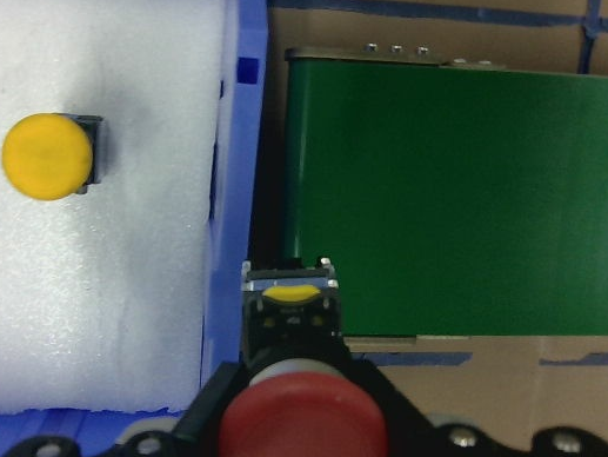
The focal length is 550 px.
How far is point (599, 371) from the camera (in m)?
0.400
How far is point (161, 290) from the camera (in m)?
0.329
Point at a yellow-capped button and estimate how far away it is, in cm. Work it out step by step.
Position in the image: (285, 293)
Edges: (262, 293), (319, 293)
Apparent size = 319 - 262 = 57 px
Actual size ≈ 1.7 cm
Distance from the camera = focal length * actual size / apparent size = 550 * 1.7 / 57 = 16.4 cm
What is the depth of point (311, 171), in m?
0.288
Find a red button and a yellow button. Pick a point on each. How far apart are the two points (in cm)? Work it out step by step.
Red button: pixel (306, 423), depth ≈ 11.7 cm
Yellow button: pixel (47, 151), depth ≈ 24.1 cm
Gap in the image plane ≈ 12.2 cm
Depth gap = 24.1 - 11.7 = 12.4 cm
Distance = sqrt(gap in the image plane^2 + depth gap^2) = sqrt(12.2^2 + 12.4^2) = 17.4 cm
